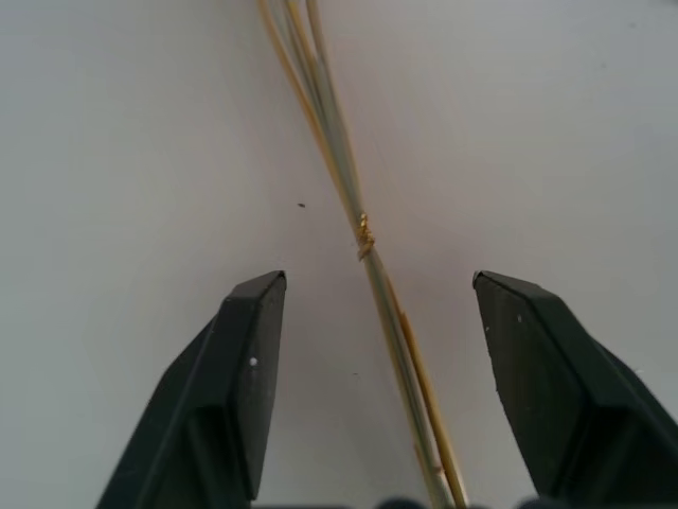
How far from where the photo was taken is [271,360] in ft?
0.288

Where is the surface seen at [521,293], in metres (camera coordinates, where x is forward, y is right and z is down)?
(0.080, 0.035, 0.007)

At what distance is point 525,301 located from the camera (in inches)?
2.99

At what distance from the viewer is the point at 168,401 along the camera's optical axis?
6.4cm

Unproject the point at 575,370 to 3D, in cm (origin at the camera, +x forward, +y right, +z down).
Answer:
(6.3, 3.6, 1.7)

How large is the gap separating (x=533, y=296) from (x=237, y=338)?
5.4 cm

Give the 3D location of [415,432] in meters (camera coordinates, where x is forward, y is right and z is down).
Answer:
(0.112, 0.020, 0.047)

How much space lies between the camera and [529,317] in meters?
0.074

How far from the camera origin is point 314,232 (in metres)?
0.124

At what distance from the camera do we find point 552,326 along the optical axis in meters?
0.070

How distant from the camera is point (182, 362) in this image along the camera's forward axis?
0.222 feet

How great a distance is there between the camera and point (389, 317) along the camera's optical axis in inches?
4.67

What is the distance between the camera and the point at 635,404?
0.061 metres
